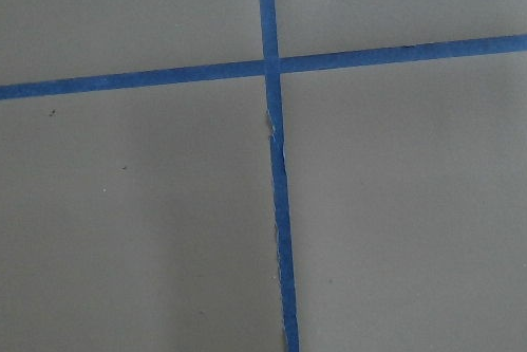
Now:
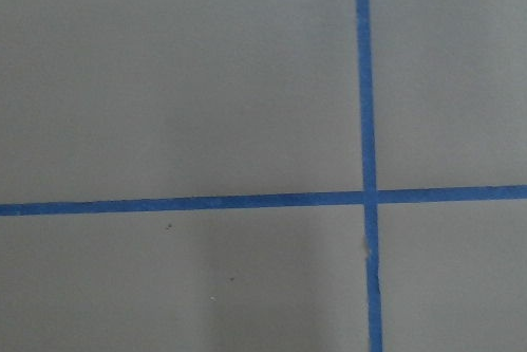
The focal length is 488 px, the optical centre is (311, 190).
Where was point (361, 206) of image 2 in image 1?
[262, 77]
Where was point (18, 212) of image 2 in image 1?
out of view
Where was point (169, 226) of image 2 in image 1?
[53, 112]
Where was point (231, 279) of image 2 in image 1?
[124, 168]
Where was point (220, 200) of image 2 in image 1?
[106, 79]
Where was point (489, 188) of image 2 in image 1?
[403, 48]
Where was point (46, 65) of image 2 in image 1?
out of view
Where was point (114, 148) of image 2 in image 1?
out of view
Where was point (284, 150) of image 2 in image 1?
[174, 17]
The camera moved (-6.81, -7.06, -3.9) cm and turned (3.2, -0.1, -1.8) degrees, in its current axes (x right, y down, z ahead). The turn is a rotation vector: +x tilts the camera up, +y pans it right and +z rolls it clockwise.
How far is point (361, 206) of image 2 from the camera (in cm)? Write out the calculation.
In image 1: (262, 77)
Lens distortion: small
Without the rotation = (262, 77) rotated by (-3.2, 0.1, 1.8) degrees = (267, 104)
Parallax in y = 104 - 206 = -102 px
Pixels from centre = 104 - 190 = -86 px
Depth = (focal length * move down - pixels from centre * move ahead) / parallax = (488 * (-7.06) - (-86) * (-3.9)) / (-102) = (-3445.28 - 335.4) / (-102) = -3780.68 / (-102) = 37.1 cm
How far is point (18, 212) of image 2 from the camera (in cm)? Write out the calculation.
In image 1: out of view, so can't triangulate
Depth by eye ≈ 40.5 cm
